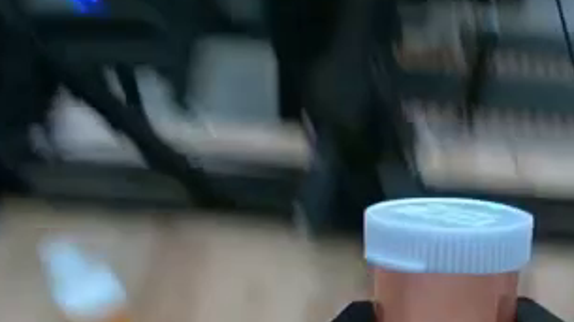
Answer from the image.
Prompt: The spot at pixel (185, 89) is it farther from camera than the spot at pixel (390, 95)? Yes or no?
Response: no

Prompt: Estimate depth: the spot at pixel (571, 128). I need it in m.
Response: approx. 2.356 m

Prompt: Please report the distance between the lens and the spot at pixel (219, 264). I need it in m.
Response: approx. 0.582 m

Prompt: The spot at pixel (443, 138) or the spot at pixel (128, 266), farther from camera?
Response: the spot at pixel (443, 138)

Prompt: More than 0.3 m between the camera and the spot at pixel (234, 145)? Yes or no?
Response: yes

